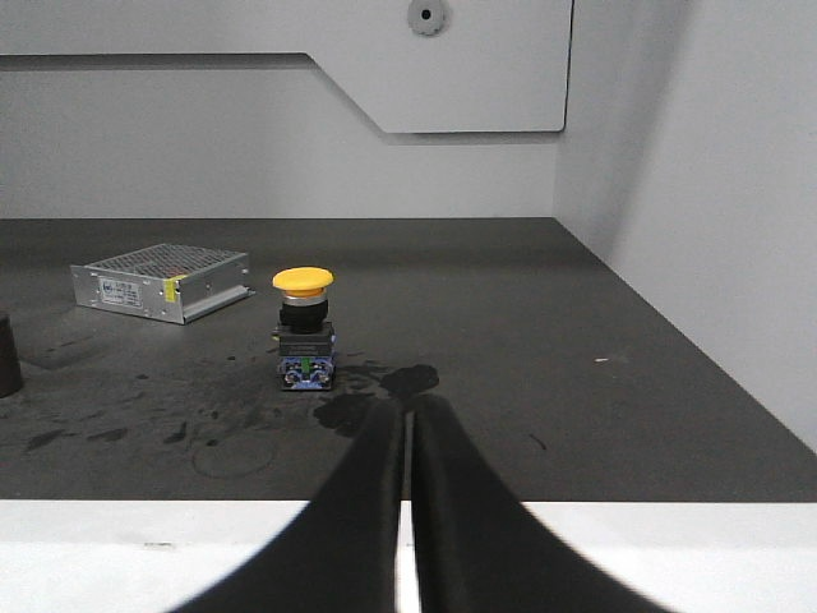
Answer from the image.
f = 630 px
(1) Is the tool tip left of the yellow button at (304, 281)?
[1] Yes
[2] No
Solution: [2] No
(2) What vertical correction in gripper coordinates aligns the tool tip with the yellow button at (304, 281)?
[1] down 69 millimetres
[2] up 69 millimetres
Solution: [1] down 69 millimetres
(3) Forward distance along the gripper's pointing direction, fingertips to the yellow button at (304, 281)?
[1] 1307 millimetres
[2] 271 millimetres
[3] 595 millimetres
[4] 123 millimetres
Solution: [2] 271 millimetres
